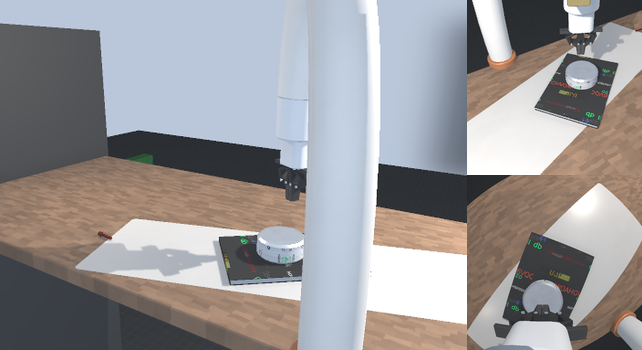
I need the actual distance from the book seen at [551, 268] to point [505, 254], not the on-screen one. About 121 millimetres apart.
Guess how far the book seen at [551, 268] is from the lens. Around 244 millimetres.
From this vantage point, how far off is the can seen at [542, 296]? Roughly 209 millimetres from the viewpoint.
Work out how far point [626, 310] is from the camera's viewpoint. 262 millimetres or so.
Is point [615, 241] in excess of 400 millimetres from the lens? No.
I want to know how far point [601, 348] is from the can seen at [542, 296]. I get 1756 millimetres.
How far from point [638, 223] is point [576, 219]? About 220 millimetres apart.
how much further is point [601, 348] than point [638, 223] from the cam It's 930 millimetres deeper.
